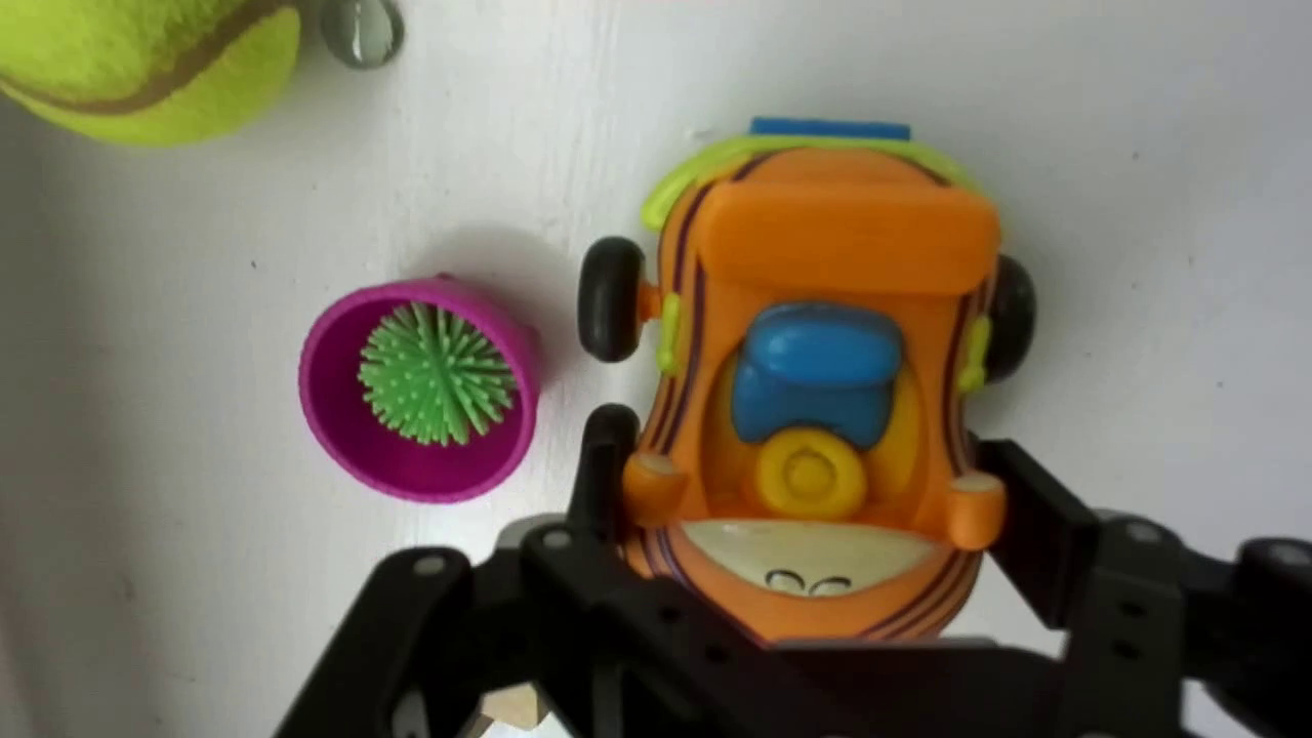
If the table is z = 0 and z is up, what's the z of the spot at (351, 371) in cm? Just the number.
2.7
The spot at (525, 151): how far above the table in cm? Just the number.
0.0
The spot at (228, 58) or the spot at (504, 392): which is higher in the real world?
spot at (228, 58)
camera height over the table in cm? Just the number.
19.2
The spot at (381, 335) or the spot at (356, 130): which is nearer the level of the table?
spot at (356, 130)
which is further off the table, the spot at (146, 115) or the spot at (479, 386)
spot at (146, 115)
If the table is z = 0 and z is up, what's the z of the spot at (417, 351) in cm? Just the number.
2.8
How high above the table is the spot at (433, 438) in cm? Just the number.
3.0
